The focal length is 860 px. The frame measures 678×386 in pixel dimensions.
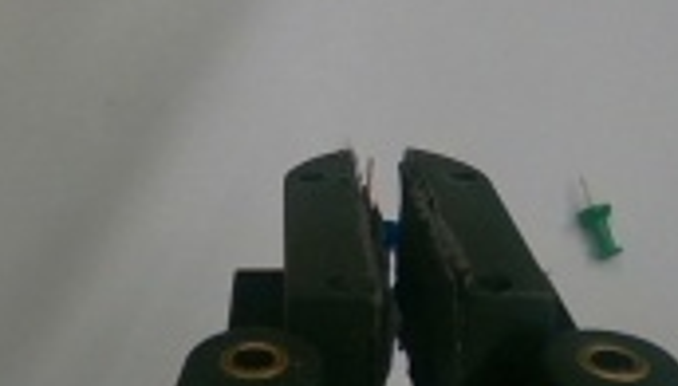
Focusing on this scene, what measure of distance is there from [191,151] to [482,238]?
154 mm

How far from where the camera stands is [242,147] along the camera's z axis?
0.767 ft

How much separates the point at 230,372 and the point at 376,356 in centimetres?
1.6

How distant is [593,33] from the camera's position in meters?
0.26

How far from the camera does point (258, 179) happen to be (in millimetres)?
229

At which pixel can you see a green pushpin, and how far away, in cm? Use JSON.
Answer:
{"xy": [601, 230], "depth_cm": 22.7}

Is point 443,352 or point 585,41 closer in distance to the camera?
point 443,352

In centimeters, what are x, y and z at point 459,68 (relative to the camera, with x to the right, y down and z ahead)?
(3.5, -3.7, 25.3)

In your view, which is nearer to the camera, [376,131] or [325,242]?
[325,242]

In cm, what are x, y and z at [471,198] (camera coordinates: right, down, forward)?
(1.5, 0.1, 9.8)

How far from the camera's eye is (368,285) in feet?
0.27

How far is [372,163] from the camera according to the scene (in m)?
0.23

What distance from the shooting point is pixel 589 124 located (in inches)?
9.72

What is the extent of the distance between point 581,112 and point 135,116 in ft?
0.42

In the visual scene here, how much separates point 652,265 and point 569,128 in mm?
45

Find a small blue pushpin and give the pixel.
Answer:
[384, 234]

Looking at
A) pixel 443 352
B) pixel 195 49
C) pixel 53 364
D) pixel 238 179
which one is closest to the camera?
pixel 443 352

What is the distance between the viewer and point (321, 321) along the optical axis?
0.08 m

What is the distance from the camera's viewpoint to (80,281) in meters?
0.21
